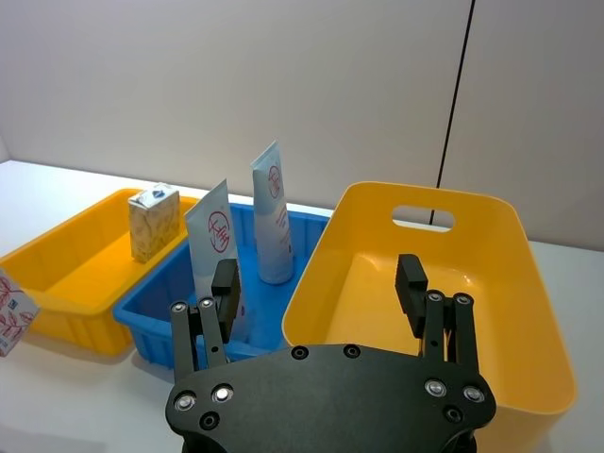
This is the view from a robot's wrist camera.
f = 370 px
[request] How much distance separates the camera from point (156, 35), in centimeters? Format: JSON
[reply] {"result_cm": 59.9}
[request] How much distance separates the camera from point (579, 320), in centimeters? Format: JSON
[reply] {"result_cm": 44.8}
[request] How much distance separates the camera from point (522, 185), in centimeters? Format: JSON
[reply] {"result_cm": 57.0}
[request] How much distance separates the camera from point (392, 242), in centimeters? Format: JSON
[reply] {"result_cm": 51.0}
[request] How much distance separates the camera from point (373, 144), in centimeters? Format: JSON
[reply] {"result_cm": 59.7}
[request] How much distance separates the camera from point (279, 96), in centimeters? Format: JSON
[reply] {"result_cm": 59.6}
